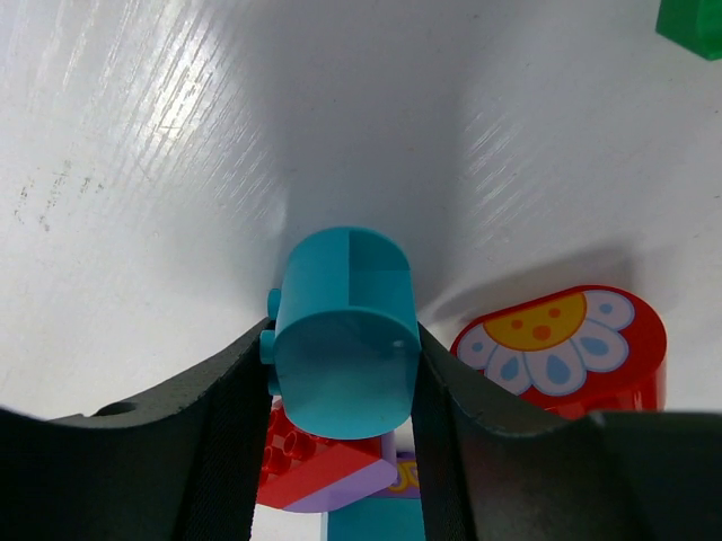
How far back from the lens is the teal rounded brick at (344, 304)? 10.4 centimeters
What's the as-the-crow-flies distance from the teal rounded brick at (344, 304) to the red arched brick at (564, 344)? 7.1 centimeters
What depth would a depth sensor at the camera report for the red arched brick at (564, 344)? 13.1 centimeters
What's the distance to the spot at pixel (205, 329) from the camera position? 15.4 centimeters
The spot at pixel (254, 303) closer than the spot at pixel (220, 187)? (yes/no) No
